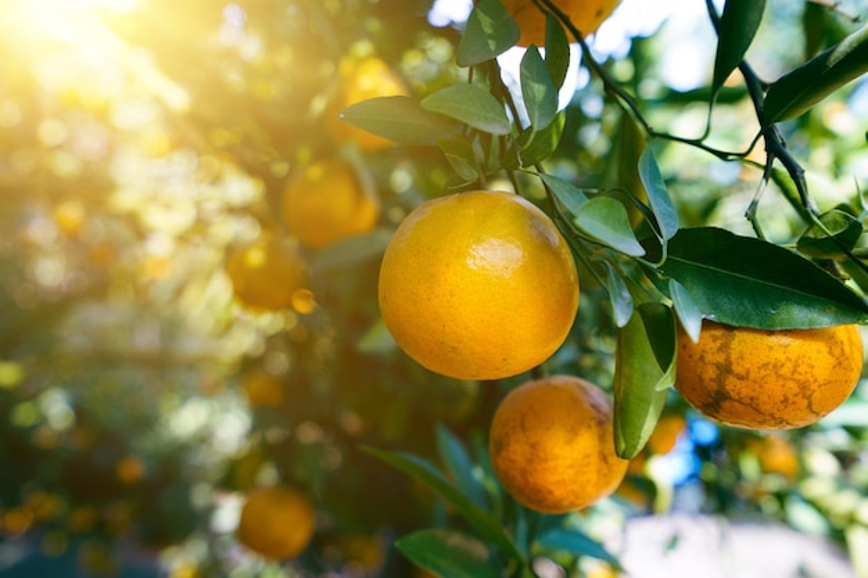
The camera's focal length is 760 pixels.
To pick up the blemished orange seen at [479, 286], how wide is it across? Tell me briefly. Answer: 71 millimeters wide.
To pick up the green leaf seen at [642, 376], how wide is it across? Tell me briefly. Answer: 21 millimeters wide.
Please compute the straight-line distance between the green leaf seen at [642, 376] and the blemished orange seen at [479, 286]. Tell me briefly. Answer: Looks like 66 millimeters.
How far from the camera would you say the blemished orange seen at [479, 286] is? Tell me briefly. Answer: That's 265 millimeters.
